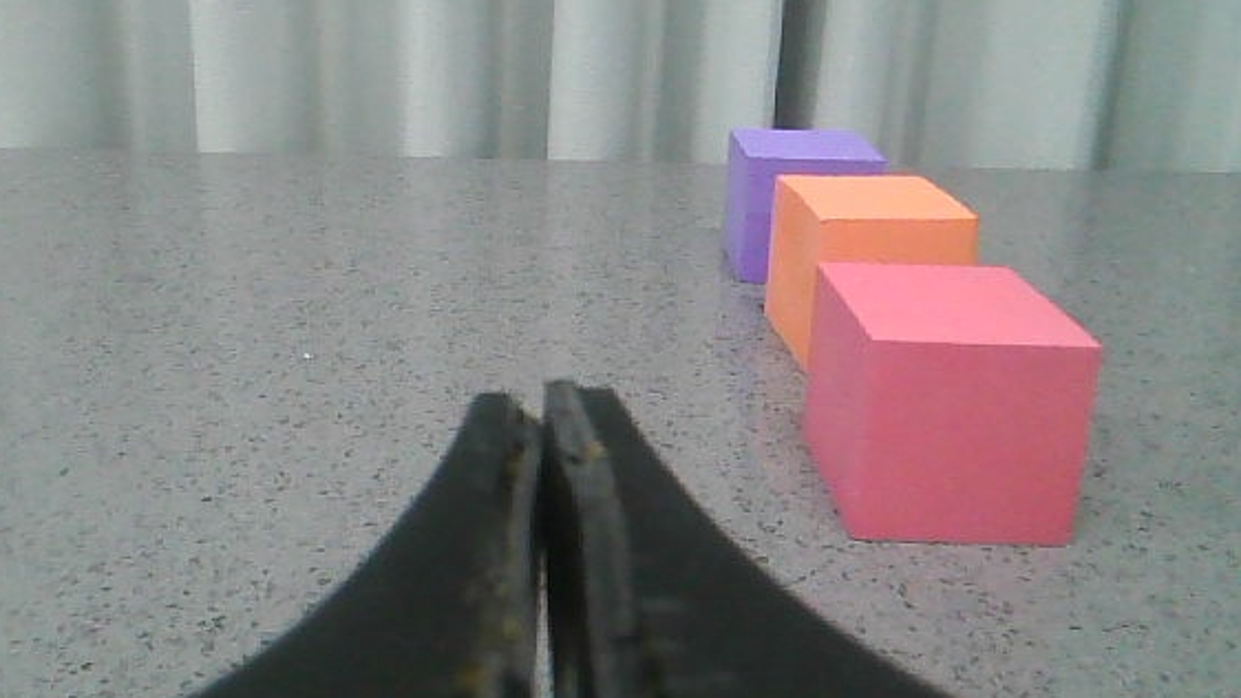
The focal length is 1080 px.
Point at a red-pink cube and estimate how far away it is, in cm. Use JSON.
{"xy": [950, 392], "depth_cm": 29.0}
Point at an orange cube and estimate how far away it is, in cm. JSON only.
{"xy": [829, 219], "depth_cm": 38.9}
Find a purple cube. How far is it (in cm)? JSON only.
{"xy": [760, 153], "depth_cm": 48.6}
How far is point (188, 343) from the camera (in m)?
0.422
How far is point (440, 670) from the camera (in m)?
0.065
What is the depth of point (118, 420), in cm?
36.0
